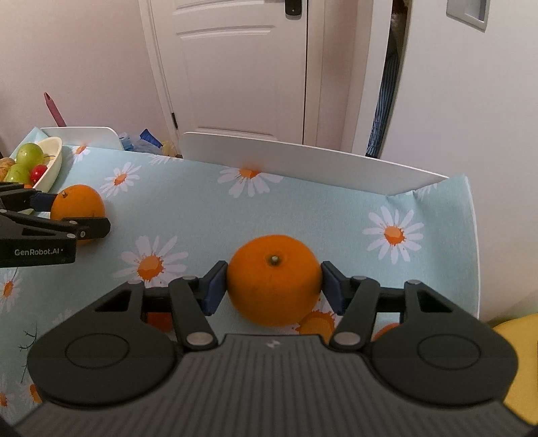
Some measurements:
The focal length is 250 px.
From the image, the width of the orange @ (273, 276) is estimated at 4.9 cm.
The camera depth at the orange @ (273, 276) is 11.9 cm.
